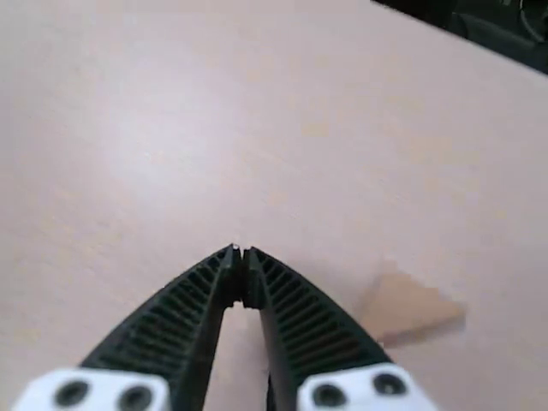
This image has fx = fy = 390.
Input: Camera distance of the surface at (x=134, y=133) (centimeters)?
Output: 18.1
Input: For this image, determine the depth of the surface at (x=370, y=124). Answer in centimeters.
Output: 18.6
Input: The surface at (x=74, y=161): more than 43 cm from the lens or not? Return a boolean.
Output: False
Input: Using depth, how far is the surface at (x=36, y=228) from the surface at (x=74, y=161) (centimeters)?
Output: 3.3
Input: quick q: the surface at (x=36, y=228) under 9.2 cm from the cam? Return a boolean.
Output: False
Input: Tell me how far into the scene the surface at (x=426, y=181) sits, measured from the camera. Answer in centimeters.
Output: 17.4
